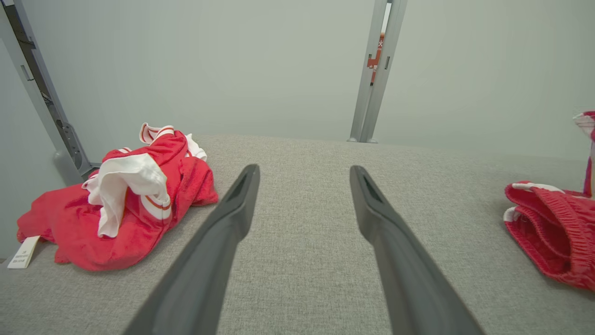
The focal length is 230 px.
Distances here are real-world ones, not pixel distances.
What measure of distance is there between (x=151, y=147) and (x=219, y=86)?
0.439m

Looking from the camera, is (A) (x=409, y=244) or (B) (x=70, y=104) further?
(B) (x=70, y=104)

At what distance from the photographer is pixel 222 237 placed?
0.071 m

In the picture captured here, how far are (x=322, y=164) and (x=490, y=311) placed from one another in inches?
9.61

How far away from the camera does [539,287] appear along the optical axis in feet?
0.650

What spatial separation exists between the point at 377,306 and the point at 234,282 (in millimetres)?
121

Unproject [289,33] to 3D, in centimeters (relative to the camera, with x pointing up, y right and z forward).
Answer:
(34.3, -2.2, 60.6)

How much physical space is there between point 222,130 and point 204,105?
0.095 meters

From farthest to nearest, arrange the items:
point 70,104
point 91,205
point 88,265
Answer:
point 70,104, point 91,205, point 88,265

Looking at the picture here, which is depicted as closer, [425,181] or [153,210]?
[153,210]

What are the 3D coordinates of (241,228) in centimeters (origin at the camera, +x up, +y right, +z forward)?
(-2.5, -2.0, 8.2)

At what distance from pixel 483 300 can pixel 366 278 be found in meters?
0.102

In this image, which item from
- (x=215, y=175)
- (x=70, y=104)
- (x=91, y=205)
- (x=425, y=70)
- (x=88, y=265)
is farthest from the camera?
(x=70, y=104)

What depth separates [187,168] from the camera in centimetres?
25.2

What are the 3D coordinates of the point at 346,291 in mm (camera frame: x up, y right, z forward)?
(-112, 41, 191)

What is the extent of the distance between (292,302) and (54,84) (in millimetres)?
975

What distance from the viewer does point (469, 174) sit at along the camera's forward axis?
356mm

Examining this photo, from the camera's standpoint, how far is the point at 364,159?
37.8 cm

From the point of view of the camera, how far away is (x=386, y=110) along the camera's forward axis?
0.710 m

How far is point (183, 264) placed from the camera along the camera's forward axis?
0.060 metres

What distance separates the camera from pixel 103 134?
75.9cm

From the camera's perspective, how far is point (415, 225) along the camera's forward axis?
0.254 m

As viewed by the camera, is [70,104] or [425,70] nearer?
[425,70]
